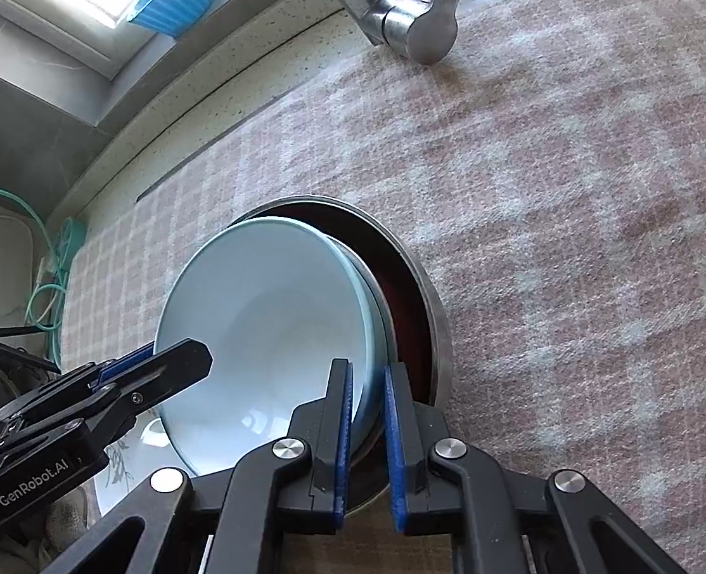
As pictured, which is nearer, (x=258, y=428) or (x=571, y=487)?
(x=571, y=487)

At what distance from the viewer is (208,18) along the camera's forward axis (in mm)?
350

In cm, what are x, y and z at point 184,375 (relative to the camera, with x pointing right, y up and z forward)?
(-7.3, -3.9, 15.6)

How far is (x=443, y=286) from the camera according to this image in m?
0.202

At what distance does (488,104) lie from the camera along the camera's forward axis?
210 millimetres

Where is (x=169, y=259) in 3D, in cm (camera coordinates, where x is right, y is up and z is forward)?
(-17.4, 2.5, 34.1)

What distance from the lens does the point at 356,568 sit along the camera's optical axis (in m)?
0.192

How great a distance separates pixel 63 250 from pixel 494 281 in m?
0.705

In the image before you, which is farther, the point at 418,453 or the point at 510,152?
the point at 510,152

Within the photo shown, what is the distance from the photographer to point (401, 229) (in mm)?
222

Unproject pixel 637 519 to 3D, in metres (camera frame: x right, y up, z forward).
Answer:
(0.136, -0.114, 0.126)

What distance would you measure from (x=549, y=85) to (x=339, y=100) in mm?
155

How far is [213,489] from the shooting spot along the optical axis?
70 mm

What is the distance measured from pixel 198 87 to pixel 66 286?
422 mm

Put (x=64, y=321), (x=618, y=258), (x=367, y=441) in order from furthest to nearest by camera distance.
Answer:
(x=64, y=321) → (x=618, y=258) → (x=367, y=441)

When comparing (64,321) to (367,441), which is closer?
(367,441)

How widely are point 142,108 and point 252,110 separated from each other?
0.209 meters

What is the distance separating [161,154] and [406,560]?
1.761ft

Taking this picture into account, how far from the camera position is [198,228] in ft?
1.069

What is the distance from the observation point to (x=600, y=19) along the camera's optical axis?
178 mm

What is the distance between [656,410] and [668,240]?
8.3 cm

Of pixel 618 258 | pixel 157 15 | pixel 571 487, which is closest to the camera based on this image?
pixel 571 487

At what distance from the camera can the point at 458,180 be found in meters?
0.213
